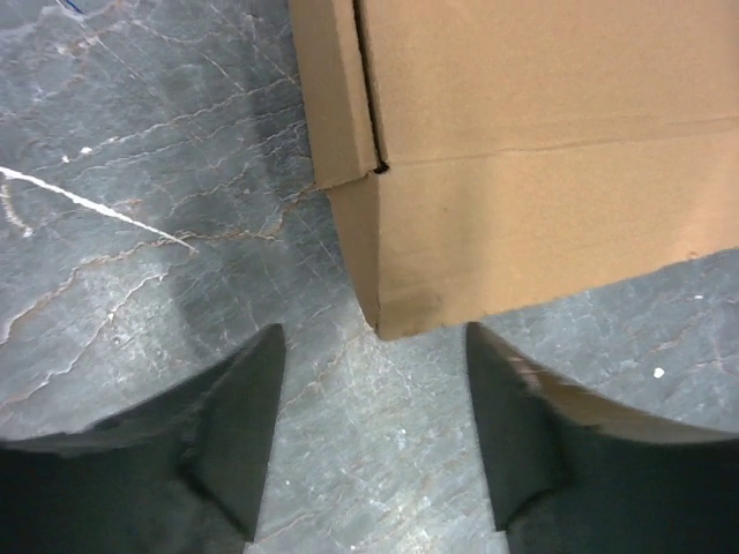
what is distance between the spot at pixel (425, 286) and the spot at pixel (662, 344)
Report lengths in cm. 21.4 cm
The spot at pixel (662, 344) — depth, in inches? 10.8 in
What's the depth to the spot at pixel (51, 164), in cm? 15.5 cm
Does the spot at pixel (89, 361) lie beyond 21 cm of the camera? No
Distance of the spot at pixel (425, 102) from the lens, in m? 0.127 m
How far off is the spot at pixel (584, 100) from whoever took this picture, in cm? 14.9 cm
